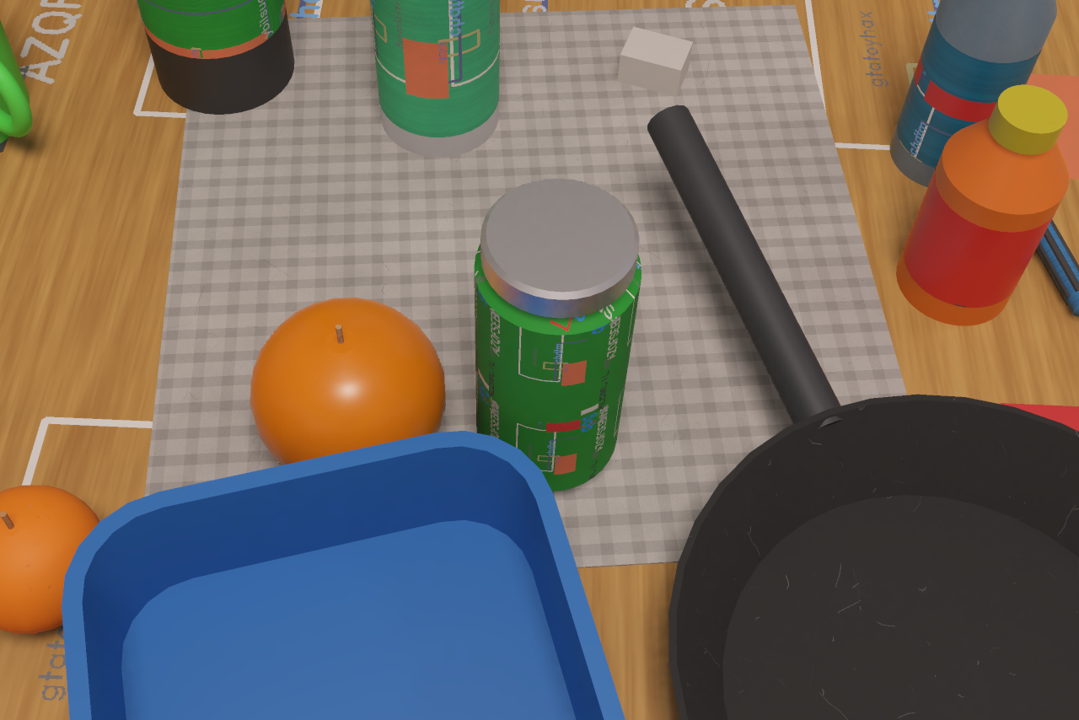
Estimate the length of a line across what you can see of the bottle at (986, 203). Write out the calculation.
Actual span ~ 5.6 cm
Edges: (932, 176), (1045, 232)
Span in the image = sqrt((1045 - 932)**2 + (232 - 176)**2) = 126 px
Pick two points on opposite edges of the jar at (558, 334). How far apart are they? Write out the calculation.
Actual span ~ 6.2 cm
Edges: (474, 322), (630, 345)
Span in the image = sqrt((630 - 474)**2 + (345 - 322)**2) = 158 px
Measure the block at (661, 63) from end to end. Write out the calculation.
Actual span ~ 3.8 cm
Edges: (621, 52), (687, 70)
Span in the image = sqrt((687 - 621)**2 + (70 - 52)**2) = 68 px
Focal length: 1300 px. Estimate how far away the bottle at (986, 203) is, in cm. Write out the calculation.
Depth = focal length * actual span / span in the image = 1300 * 5.6 / 126 = 57.8 cm
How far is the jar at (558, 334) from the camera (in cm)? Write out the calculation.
Depth = focal length * actual span / span in the image = 1300 * 6.2 / 158 = 51.0 cm
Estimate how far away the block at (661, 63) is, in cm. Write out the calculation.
Depth = focal length * actual span / span in the image = 1300 * 3.8 / 68 = 72.6 cm
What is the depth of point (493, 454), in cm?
51.9
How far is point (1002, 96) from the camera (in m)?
0.57
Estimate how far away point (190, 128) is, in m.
0.71
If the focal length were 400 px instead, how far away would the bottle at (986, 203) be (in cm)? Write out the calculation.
Depth = focal length * actual span / span in the image = 400 * 5.6 / 126 = 17.8 cm
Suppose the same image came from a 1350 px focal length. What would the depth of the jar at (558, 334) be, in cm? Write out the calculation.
Depth = focal length * actual span / span in the image = 1350 * 6.2 / 158 = 53.0 cm
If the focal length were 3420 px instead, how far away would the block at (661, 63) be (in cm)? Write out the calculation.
Depth = focal length * actual span / span in the image = 3420 * 3.8 / 68 = 191.1 cm
